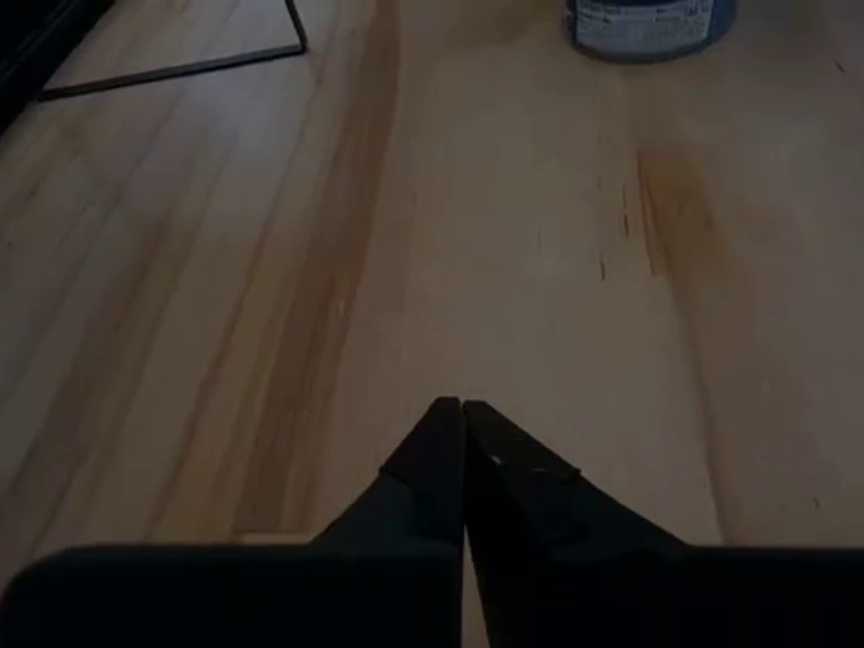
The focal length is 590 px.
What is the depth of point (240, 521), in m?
0.18
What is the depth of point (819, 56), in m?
0.25
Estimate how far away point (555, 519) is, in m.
0.06
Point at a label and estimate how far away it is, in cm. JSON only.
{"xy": [648, 29], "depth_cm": 26.8}
